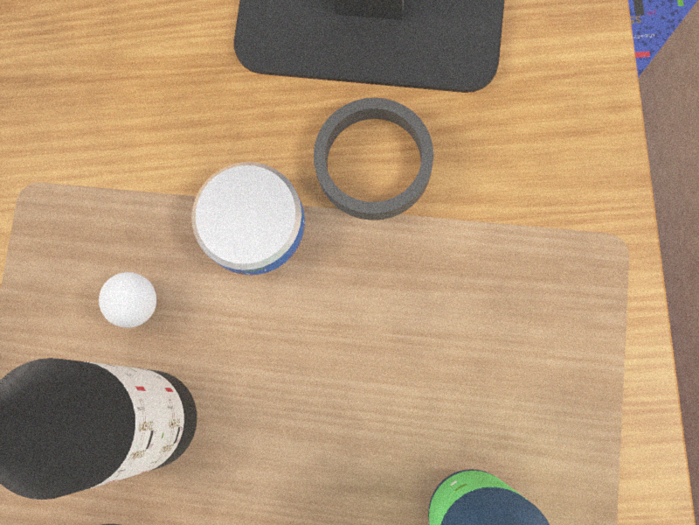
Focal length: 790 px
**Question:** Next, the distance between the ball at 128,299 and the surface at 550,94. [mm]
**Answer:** approximately 372 mm

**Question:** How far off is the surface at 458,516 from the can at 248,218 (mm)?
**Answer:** approximately 273 mm

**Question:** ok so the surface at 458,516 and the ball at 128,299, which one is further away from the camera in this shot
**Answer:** the ball at 128,299

